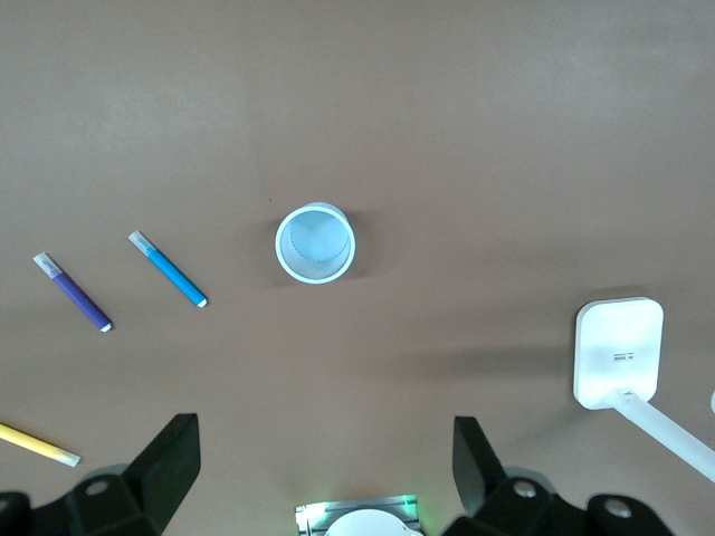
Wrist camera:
Prompt: Depth comparison between point (x=313, y=505) and point (x=245, y=180): which is farther?
Response: point (x=313, y=505)

Prompt: Check: point (x=279, y=97) nearer than 80 cm to camera? True or false?
Response: true

Prompt: Tell me the distance between the camera and point (x=577, y=411). Give it in cm. No need to be exact. Digits only.
Response: 66

Prompt: How far is point (x=629, y=256) from where the picture was taken? Give it in cm. No need to be exact. Digits only.
Response: 60

Prompt: How far is it from point (x=279, y=97) over to point (x=245, y=180)? Give it in cm. No need to be exact. Digits only.
Response: 11

Prompt: Distance of point (x=240, y=182) from the lens? Give it in cm. No need to be exact. Digits only.
Response: 56

